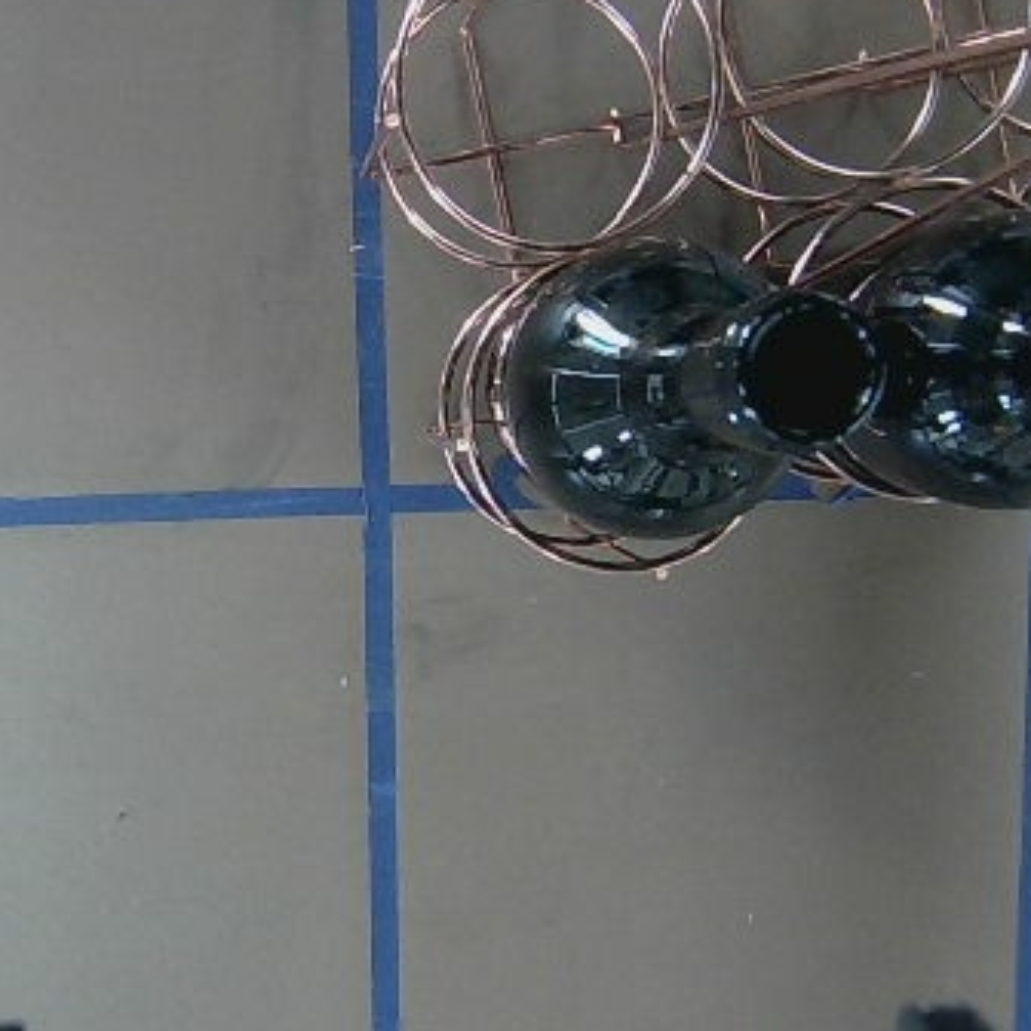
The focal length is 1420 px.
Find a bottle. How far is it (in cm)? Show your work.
Pixel: (624, 452)
Endpoints: (627, 536), (734, 262)
Size in the image = sqrt((734 - 627)**2 + (536 - 262)**2) = 294 px
True size ~ 6.8 cm
Distance = focal length * true size / size in the image = 1420 * 6.8 / 294 = 32.8 cm
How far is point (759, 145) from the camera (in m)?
0.484
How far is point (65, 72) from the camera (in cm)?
47.1
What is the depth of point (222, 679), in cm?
49.7
